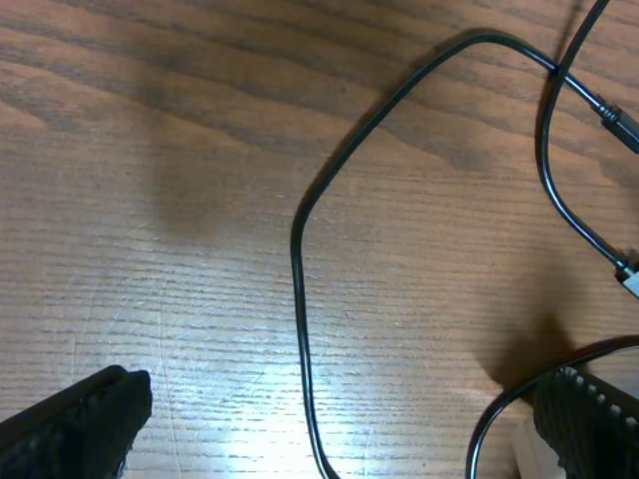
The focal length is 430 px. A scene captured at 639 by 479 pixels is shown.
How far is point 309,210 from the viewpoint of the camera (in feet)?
0.602

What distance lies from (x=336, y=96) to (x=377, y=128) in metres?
0.022

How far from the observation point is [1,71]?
16.2cm

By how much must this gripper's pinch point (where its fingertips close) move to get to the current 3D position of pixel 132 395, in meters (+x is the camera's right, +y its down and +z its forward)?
(-0.047, 0.001, 0.004)

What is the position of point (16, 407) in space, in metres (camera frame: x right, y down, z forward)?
(-0.122, 0.068, 0.180)

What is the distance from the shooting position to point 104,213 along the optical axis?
173 millimetres

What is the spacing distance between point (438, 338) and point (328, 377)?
0.180 ft

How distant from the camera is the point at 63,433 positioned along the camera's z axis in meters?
0.075

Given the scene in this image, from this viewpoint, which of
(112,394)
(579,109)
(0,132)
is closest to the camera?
(112,394)

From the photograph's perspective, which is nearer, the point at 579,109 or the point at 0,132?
the point at 0,132

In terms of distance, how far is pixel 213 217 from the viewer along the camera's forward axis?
0.179 m

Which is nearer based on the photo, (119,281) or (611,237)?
(119,281)

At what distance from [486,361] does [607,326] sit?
0.069 m

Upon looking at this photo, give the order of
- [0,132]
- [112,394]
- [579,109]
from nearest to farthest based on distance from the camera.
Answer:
[112,394] < [0,132] < [579,109]

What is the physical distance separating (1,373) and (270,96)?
0.502 ft

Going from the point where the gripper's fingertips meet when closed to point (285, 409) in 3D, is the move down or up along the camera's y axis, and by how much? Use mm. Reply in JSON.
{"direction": "down", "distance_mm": 43}

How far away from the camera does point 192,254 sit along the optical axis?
18.0 centimetres

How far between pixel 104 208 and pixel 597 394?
6.73 inches

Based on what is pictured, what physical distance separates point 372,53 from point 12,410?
8.10 inches

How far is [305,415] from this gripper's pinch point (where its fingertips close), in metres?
0.113

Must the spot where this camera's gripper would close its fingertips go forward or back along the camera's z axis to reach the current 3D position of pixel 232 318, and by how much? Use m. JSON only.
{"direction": "forward", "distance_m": 0.091}

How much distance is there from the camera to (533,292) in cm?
20.4

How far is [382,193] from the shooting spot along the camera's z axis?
0.187 meters

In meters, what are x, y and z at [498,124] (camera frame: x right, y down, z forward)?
(0.081, -0.052, 0.189)

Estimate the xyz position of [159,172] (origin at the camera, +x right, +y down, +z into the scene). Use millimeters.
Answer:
(-63, -26, 174)

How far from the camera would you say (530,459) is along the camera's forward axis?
209mm
